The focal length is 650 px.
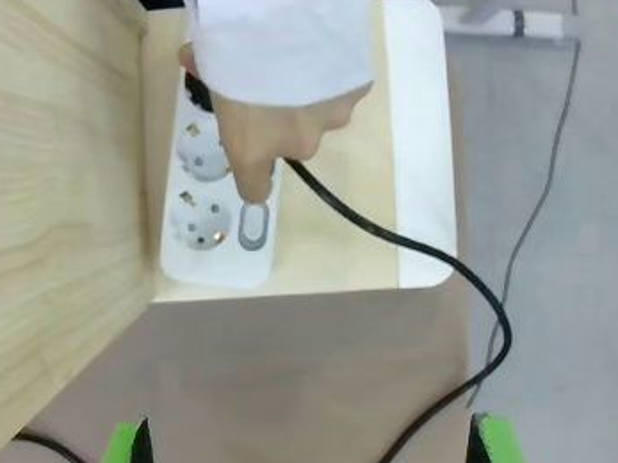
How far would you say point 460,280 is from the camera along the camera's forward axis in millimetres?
487

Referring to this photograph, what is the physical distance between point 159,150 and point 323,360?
0.656ft

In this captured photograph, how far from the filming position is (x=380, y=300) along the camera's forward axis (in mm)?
486

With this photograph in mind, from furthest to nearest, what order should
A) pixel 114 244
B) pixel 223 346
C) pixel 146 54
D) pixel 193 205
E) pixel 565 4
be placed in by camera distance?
pixel 565 4
pixel 223 346
pixel 146 54
pixel 193 205
pixel 114 244

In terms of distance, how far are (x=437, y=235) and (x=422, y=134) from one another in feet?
0.225

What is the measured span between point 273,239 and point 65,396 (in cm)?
22.1

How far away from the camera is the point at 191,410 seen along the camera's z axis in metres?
0.487

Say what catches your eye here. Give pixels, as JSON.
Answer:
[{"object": "power strip", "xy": [225, 205]}]

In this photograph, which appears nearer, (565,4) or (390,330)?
(390,330)

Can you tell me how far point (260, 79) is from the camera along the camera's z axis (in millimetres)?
281

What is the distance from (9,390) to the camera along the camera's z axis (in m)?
0.189

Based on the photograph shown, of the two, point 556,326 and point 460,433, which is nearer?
point 460,433

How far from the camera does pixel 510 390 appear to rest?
143.5 centimetres

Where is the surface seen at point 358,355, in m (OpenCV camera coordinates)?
(0.038, 0.094, 0.488)

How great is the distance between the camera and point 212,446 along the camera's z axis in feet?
1.606

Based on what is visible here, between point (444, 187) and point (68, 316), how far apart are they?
0.266 meters

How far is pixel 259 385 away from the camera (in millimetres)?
487

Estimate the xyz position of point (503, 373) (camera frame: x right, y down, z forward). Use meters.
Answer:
(0.452, 0.325, 1.432)
